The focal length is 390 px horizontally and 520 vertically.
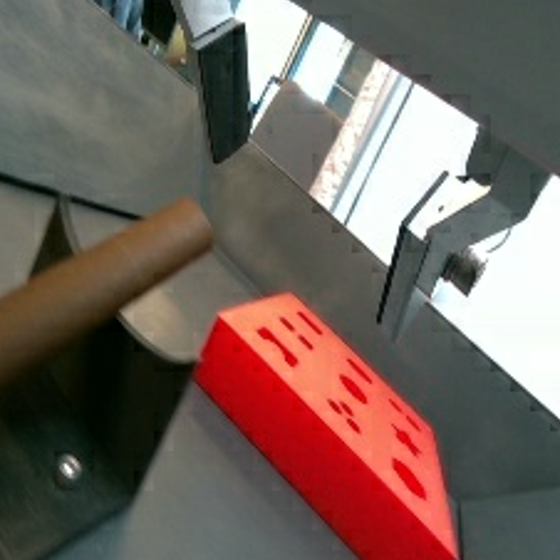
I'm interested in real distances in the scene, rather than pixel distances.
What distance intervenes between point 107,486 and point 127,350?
0.173 ft

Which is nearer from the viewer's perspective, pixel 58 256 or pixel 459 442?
pixel 58 256

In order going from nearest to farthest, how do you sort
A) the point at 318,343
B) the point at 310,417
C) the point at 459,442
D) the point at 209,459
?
the point at 209,459
the point at 310,417
the point at 318,343
the point at 459,442

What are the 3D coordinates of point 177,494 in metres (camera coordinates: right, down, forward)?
(-0.062, 0.097, 0.230)

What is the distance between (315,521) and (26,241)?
0.956 ft

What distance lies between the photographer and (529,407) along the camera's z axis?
506 millimetres

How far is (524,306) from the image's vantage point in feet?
1.917

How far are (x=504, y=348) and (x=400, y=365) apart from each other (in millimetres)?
178

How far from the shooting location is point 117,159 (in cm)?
49.9

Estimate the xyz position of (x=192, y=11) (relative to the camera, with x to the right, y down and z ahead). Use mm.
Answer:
(-30, -70, 135)

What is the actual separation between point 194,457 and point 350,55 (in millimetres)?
2792

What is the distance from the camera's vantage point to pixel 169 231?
0.218 meters

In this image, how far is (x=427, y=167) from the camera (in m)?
0.646

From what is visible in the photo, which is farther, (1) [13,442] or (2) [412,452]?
(2) [412,452]

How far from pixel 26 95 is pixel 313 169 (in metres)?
0.467

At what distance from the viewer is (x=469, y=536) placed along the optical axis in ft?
1.409

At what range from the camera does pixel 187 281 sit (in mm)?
478

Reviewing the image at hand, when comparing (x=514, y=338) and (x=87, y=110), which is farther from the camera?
(x=514, y=338)

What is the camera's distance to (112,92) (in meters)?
0.507

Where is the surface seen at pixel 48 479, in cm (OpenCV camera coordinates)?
(-10.8, 7.0, 17.9)

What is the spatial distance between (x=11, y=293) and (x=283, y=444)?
20.7 centimetres

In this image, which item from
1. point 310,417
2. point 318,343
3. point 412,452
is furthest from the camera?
point 318,343

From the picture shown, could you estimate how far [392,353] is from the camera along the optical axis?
56.8 centimetres
